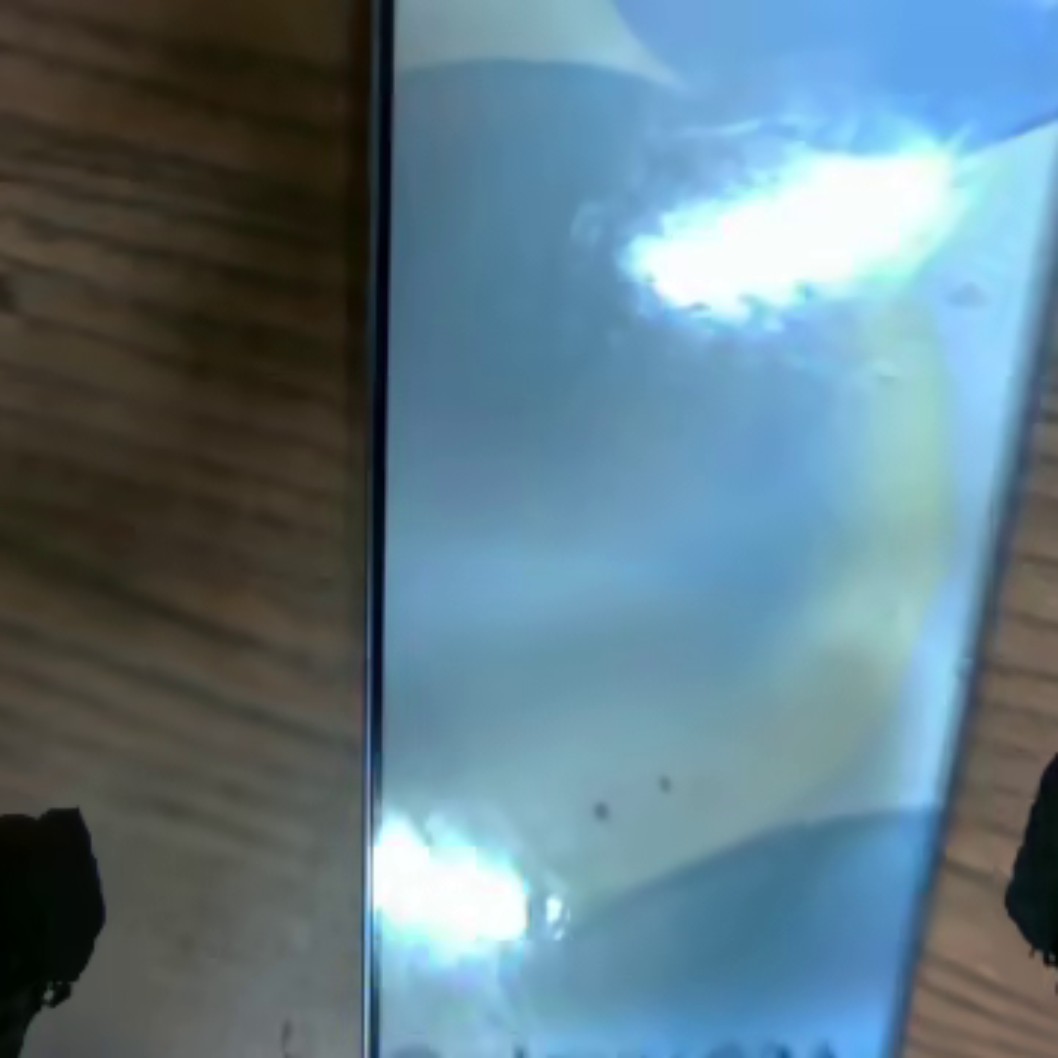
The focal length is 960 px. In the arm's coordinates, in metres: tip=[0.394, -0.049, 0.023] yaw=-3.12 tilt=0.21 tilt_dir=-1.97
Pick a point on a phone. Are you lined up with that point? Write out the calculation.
Phone: pixel (721, 201)
Where the gripper would land: (498, 733)
Offset right in the image ≈ 0.024 m
Offset up in the image ≈ 0.065 m
Image right, in the arm's axes = (cos(yaw), sin(yaw)) = (cos(-3.12), sin(-3.12)) = (-1.000, -0.022)
Image up, in the arm's axes = (-sin(yaw), cos(yaw)) = (0.022, -1.000)
Move = offset right × image right + offset up × image up = 0.024 × (-1.000, -0.022) + 0.065 × (0.022, -1.000) = (-0.023, -0.066) m
New position = tip + move = (0.394, -0.049) + (-0.023, -0.066) = (0.371, -0.115) m
Distance to move = √((-0.023)² + (-0.066)²) = 0.070 m
Lined up (within 0.02 m)? 0.070 ≥ 0.02, so no
